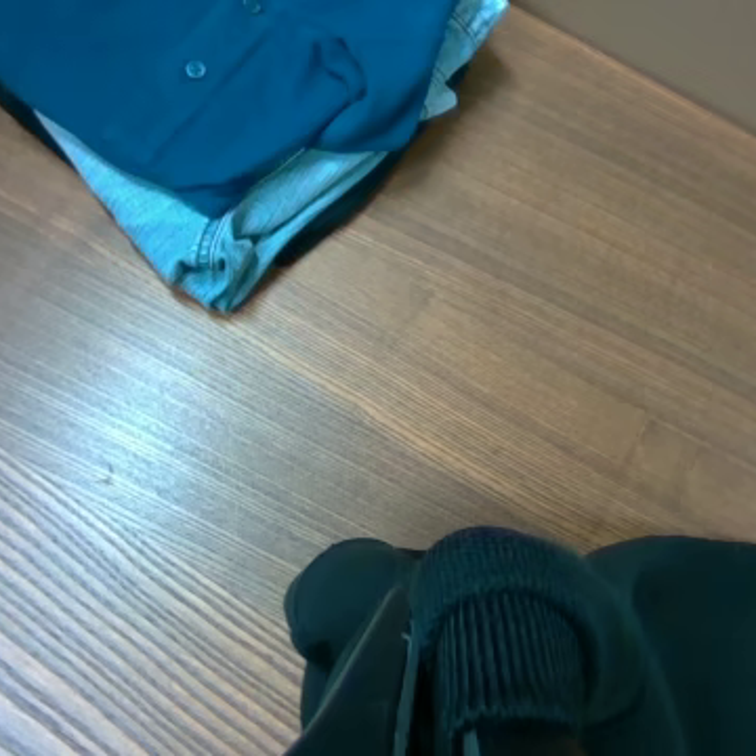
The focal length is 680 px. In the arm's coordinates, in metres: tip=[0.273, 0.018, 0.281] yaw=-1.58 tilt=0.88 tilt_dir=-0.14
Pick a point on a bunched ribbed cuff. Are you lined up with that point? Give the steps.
Bunched ribbed cuff: pixel (494, 628)
Where the gripper would land if lowered vertically: (350, 659)
Error right in the image ≈ 0.003 m
Error up in the image ≈ -0.002 m
Image right, in the arm's axes = (cos(yaw), sin(yaw)) = (cos(-1.58), sin(-1.58)) = (-0.009, -1.000)
Image up, in the arm's axes = (-sin(yaw), cos(yaw)) = (1.000, -0.009)
Move = error right · image right + error up · image up = 0.003 · (-0.009, -1.000) + (-0.002) · (1.000, -0.009) = (-0.002, -0.003) m
Goal = tip + move = (0.273, 0.018) + (-0.002, -0.003) = (0.271, 0.015) m
Distance to move = √((-0.002)² + (-0.003)²) = 0.004 m
Lined up (within 0.02 m)? 0.004 < 0.02, so yes
